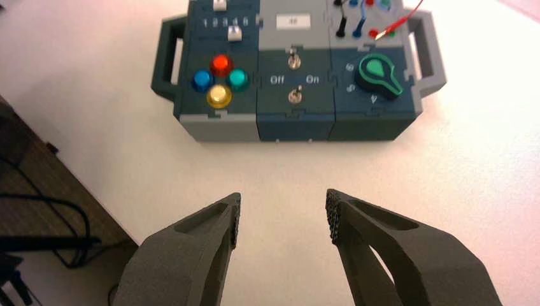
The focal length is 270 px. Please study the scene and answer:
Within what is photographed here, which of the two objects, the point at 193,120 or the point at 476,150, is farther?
the point at 476,150

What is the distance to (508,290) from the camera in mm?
343

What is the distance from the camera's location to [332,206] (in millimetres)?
133

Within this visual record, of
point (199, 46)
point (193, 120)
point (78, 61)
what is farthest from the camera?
point (78, 61)

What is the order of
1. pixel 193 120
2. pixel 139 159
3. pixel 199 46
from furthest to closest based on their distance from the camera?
1. pixel 139 159
2. pixel 199 46
3. pixel 193 120

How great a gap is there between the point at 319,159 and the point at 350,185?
0.194 ft

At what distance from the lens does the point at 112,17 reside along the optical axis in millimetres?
518

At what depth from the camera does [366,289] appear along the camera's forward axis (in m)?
0.103

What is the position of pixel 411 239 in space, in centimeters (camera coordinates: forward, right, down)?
(8.1, 4.3, 2.6)

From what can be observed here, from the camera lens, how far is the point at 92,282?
0.571 metres

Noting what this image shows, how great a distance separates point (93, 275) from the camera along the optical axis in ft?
1.953

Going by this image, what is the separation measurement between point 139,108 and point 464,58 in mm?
551

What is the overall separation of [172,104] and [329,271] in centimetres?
35.3

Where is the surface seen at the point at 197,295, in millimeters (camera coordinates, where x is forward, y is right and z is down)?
(72, -19, 38)

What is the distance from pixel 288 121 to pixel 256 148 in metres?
0.096

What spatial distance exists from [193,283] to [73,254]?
2.343 feet

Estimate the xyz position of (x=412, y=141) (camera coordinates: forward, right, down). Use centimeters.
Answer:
(41.0, 21.9, -1.5)

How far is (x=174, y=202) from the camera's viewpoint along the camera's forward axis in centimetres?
40.2

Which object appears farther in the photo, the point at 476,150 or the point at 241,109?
the point at 476,150

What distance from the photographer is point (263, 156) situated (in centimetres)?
41.6

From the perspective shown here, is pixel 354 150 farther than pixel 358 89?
Yes

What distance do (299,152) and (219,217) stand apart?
321 millimetres

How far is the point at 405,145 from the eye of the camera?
40.9 centimetres
